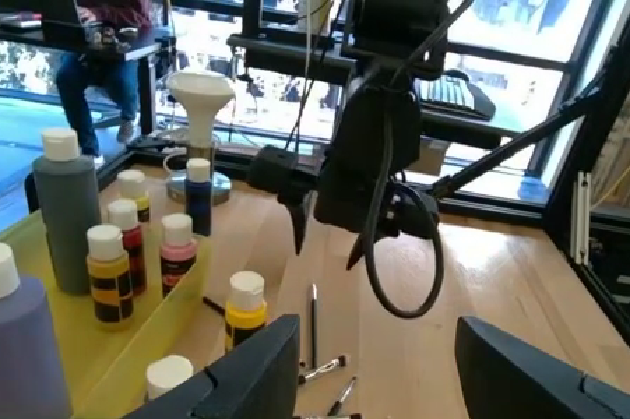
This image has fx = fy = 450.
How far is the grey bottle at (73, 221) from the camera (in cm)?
43.7
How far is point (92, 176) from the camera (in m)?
0.419
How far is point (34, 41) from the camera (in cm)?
171.0
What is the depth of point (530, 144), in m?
0.711
